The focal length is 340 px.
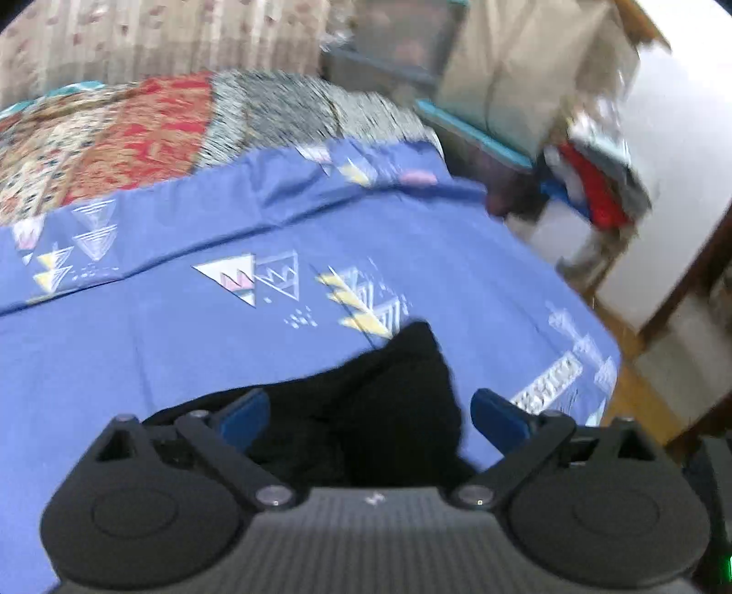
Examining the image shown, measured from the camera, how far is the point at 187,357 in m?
0.328

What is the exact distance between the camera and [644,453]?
64mm

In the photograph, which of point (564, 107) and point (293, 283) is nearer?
point (293, 283)

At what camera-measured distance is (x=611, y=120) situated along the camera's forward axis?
0.505 m

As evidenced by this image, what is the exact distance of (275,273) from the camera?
44.2 centimetres

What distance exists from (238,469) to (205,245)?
18.03 inches

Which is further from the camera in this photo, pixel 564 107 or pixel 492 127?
pixel 492 127

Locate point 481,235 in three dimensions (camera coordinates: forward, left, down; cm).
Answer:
(61.9, -20.4, -15.3)

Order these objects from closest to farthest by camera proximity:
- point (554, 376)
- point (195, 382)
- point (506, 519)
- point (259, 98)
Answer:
point (506, 519), point (195, 382), point (554, 376), point (259, 98)

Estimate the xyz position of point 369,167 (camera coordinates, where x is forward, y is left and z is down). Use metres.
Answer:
(0.621, 0.009, -0.286)

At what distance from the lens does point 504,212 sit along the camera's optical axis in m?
0.741

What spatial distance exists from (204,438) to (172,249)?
444 millimetres

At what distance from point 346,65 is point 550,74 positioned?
74.2 centimetres

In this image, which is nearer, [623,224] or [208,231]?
[208,231]

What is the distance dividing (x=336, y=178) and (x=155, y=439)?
602mm

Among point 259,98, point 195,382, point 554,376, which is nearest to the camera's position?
point 195,382

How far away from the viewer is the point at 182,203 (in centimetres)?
45.0

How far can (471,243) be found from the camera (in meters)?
0.591

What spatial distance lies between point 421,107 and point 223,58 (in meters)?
0.758

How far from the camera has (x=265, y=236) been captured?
19.39 inches

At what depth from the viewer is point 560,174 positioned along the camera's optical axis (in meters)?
0.593

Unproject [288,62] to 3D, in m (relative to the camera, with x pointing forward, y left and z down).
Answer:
(1.008, 0.325, -0.965)

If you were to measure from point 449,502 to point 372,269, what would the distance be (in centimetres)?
43.7
